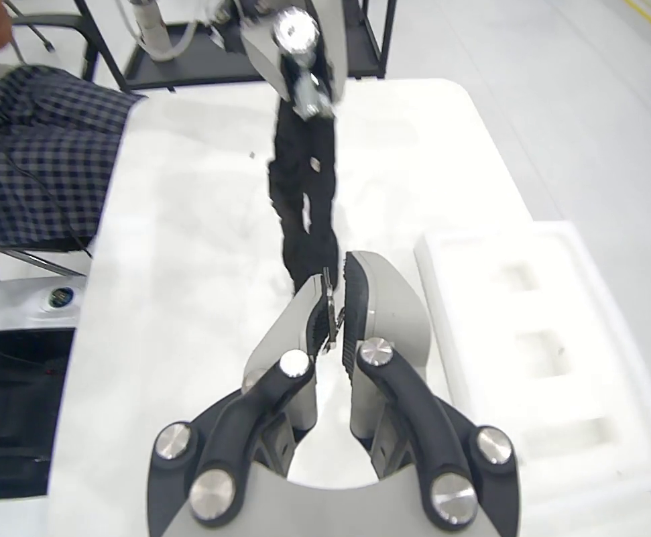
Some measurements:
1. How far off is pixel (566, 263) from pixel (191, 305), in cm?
45.6
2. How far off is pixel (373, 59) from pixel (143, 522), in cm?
116.4
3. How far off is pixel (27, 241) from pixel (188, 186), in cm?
38.1
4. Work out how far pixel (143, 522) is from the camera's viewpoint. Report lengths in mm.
282
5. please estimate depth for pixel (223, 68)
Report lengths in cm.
99.0
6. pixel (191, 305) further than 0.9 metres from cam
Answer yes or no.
No
